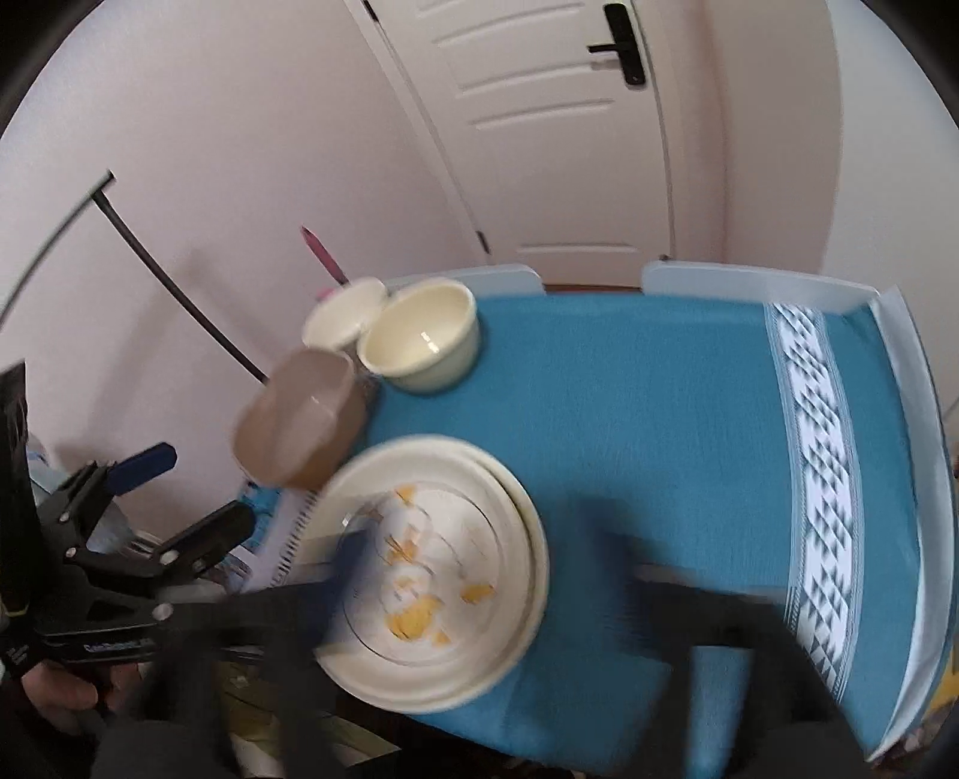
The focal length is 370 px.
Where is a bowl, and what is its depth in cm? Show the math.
Location: (421, 342)
Opposite edges: (390, 381), (469, 290)
Apparent size = √((469 - 390)² + (381 - 290)²) = 121 px
True size ≈ 10.7 cm
Distance = focal length · true size / apparent size = 370 · 10.7 / 121 = 32.7 cm
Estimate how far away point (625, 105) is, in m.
0.71
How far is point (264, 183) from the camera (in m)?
0.59
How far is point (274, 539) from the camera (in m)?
0.29
